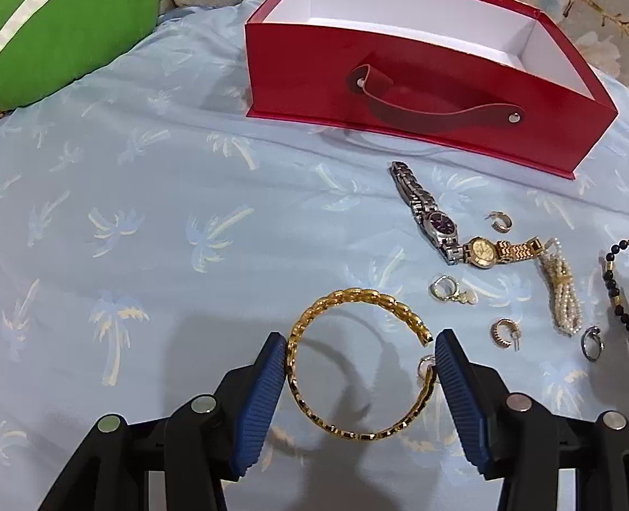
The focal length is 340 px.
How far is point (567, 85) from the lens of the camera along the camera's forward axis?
0.265 metres

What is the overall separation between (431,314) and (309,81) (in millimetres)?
199

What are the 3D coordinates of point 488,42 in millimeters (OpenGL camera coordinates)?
(237, 305, -369)

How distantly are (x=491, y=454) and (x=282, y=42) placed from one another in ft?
0.881

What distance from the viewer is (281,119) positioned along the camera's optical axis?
0.931 ft

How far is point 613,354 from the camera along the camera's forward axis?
161mm

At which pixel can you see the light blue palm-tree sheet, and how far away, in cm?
(108, 248), 19.8 cm

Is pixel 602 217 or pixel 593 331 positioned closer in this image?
pixel 593 331

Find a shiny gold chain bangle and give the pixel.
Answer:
[359, 363]

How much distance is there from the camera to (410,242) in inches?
8.26

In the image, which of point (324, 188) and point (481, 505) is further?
point (324, 188)

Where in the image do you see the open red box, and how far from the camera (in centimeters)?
[415,71], 22.2 centimeters

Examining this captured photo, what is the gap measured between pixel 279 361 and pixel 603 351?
21.3 centimetres

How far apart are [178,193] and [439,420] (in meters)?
0.216

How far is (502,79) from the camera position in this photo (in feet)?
0.672

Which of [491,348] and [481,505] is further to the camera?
[491,348]

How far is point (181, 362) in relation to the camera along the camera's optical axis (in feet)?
0.529

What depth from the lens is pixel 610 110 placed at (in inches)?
7.33

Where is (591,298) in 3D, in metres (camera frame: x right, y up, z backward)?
(0.199, -0.033, -0.187)

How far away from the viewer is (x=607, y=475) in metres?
0.038
